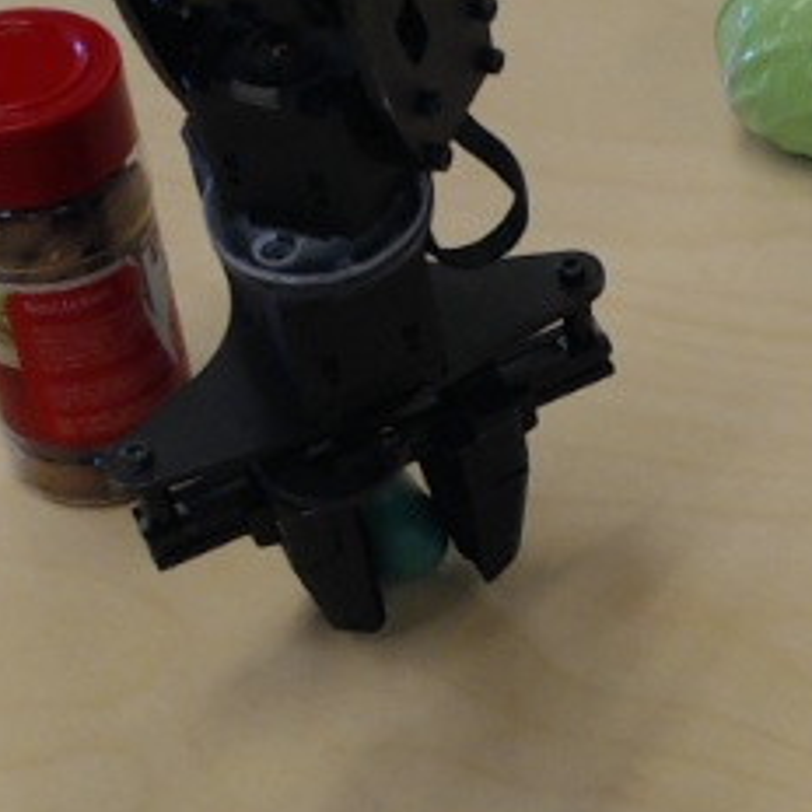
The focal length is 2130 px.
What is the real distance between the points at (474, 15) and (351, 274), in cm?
4.8
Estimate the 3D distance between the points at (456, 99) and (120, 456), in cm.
9.6
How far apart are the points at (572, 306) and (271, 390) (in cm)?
6.1
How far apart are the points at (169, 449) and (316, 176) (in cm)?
7.4
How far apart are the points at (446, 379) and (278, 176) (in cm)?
6.6
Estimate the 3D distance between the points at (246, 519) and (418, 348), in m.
0.05
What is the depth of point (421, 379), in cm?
40.4
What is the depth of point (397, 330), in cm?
39.1
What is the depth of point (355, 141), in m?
0.34
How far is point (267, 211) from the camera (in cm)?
36.2
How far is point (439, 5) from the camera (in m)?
0.34
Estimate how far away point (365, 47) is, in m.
0.32
